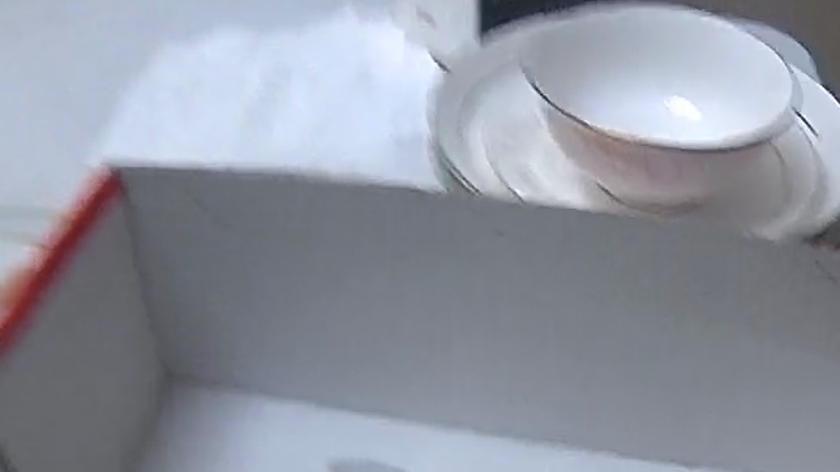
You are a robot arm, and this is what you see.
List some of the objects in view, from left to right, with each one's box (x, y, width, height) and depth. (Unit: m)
- white cloth: [90, 10, 351, 176], 0.539 m
- white bowl: [522, 5, 274, 204], 0.419 m

